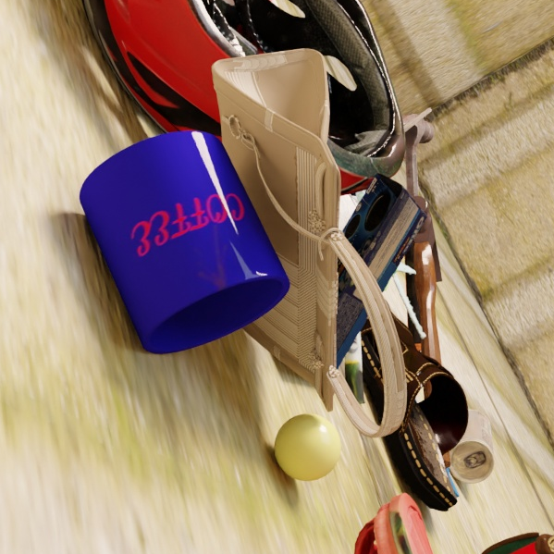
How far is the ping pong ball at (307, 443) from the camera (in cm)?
50.7
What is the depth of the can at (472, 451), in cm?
103.5
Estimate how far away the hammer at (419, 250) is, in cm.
112.3
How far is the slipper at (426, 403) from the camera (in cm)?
83.1
